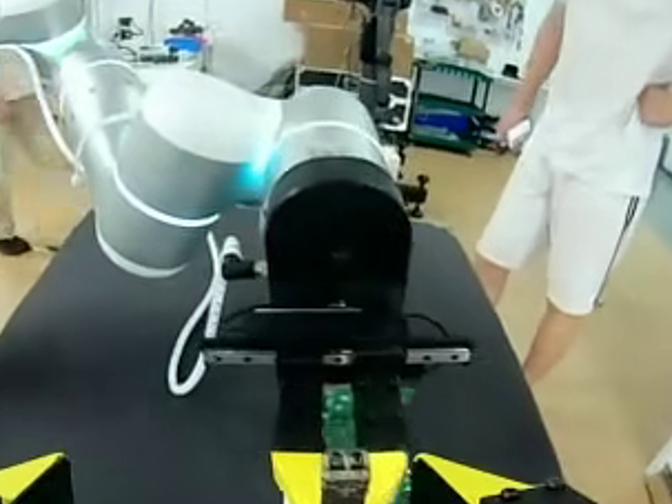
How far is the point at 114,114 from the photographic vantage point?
400 mm

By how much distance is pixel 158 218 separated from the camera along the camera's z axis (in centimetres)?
35.6

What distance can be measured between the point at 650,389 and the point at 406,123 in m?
2.74

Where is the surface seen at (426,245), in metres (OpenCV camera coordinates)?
(0.160, -0.013, 0.815)

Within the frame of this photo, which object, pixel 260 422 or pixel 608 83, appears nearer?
pixel 260 422

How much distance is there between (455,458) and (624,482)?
132.6 cm

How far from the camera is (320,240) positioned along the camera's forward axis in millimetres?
219

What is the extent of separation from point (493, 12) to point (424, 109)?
1.36 m

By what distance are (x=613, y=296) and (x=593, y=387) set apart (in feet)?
2.83

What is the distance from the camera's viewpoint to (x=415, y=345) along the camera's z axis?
23.0cm

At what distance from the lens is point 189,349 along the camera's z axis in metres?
0.52

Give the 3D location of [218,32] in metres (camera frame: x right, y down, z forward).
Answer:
(-0.991, -2.033, 3.868)

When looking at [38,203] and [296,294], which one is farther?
[38,203]

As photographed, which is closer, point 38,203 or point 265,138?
point 265,138

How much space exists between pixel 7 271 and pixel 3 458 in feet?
6.14

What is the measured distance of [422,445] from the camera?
1.472ft

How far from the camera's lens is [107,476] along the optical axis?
1.162 feet

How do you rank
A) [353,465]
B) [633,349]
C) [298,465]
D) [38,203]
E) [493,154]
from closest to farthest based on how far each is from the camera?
[353,465]
[298,465]
[633,349]
[38,203]
[493,154]

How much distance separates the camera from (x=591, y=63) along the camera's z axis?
851 mm

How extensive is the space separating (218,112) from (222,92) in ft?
0.08

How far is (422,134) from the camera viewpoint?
3951 millimetres

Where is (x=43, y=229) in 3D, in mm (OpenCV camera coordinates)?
(-1523, -149, 2128)

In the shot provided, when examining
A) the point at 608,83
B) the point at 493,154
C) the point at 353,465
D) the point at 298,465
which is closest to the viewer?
the point at 353,465
